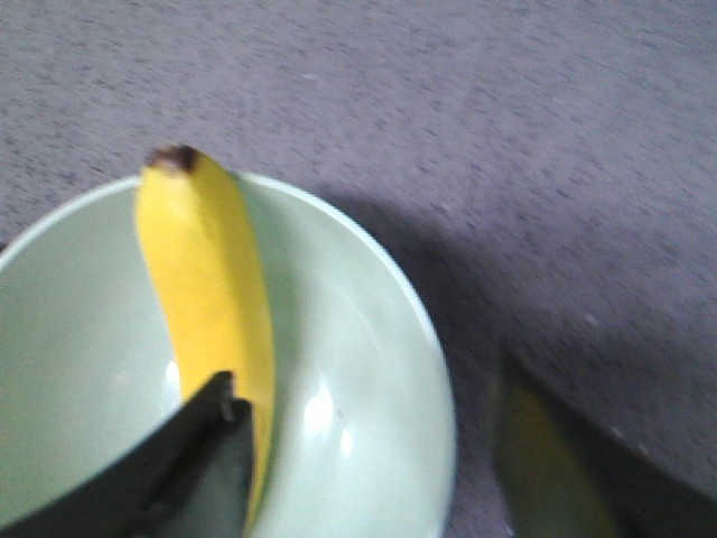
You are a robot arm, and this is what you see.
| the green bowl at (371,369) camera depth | 260 millimetres. |
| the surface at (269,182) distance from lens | 209 millimetres. |
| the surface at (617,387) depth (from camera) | 271 millimetres. |
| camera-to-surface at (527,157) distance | 299 millimetres. |
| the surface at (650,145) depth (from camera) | 293 millimetres. |
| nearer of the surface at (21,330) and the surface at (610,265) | The surface at (21,330). |
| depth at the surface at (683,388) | 268 millimetres. |
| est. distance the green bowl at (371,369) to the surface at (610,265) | 134 millimetres. |
